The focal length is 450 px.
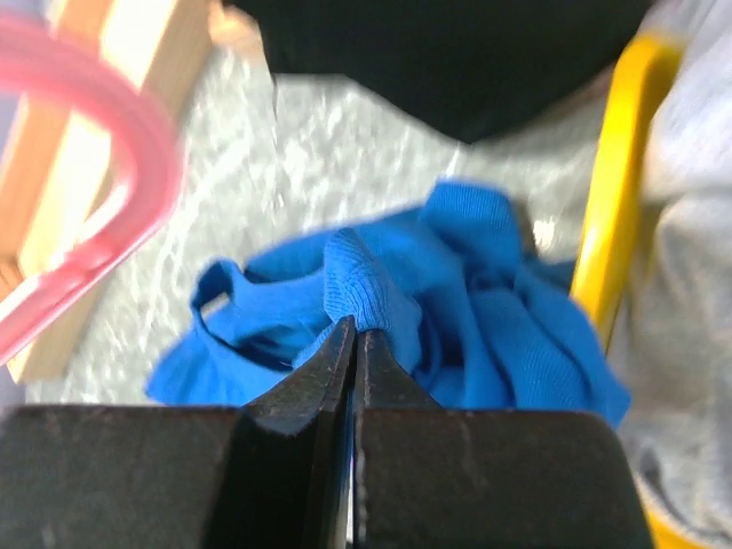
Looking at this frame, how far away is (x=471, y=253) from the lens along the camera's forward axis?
0.820ft

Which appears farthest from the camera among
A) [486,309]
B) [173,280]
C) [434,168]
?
[173,280]

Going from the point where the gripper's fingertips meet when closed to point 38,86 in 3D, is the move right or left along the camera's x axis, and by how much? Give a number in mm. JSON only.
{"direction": "left", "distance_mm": 71}

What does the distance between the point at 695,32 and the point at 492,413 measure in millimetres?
188

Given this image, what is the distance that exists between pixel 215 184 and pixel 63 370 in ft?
1.17

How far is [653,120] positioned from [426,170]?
0.15m

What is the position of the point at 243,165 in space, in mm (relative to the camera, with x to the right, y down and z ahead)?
(-119, -96, 402)

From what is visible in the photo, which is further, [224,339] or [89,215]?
[89,215]

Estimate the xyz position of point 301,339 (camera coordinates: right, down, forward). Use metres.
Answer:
(-0.046, 0.041, 0.279)

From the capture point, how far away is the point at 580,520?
0.094 ft

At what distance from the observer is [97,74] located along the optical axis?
106 mm

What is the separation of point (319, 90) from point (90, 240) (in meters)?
0.26

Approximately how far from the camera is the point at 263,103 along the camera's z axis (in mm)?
391

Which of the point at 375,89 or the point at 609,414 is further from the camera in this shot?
the point at 375,89

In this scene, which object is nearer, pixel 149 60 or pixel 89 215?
pixel 149 60

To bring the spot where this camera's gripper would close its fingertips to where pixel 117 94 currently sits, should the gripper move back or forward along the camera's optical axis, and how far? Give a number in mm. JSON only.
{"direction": "back", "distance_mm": 39}

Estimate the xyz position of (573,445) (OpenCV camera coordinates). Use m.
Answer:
(0.014, 0.012, 0.032)

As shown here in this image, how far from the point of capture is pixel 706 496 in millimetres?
179

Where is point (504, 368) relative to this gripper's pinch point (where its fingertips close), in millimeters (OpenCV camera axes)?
(62, 24, 48)

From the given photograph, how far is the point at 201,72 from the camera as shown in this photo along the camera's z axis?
44.0 cm

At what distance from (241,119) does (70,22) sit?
1.031ft

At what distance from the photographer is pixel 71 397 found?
562 mm

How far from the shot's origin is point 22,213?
629 millimetres

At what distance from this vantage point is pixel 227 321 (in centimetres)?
31.4

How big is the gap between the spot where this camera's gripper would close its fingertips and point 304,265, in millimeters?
168

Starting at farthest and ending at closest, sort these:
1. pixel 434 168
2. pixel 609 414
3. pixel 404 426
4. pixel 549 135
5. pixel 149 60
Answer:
pixel 149 60, pixel 434 168, pixel 549 135, pixel 609 414, pixel 404 426

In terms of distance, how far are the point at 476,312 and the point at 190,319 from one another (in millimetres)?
316
